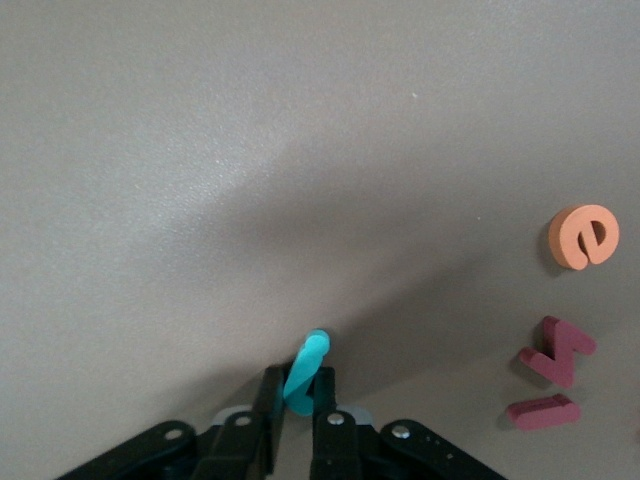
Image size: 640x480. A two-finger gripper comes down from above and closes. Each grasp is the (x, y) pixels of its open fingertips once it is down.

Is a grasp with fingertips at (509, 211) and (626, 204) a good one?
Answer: No

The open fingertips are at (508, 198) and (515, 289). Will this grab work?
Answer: No

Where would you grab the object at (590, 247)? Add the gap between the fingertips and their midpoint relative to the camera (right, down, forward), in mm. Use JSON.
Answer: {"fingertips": [[570, 293], [590, 179]], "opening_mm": 48, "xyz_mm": [107, -3, 160]}

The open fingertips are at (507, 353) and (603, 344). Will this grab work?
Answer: Yes

